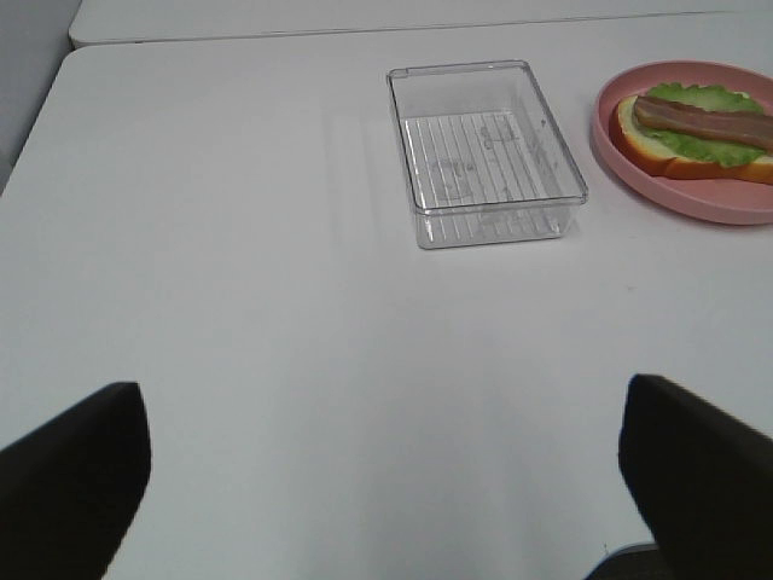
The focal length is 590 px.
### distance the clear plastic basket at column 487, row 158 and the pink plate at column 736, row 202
Approximately 0.211m.

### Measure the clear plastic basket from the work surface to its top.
Approximately 0.047m.

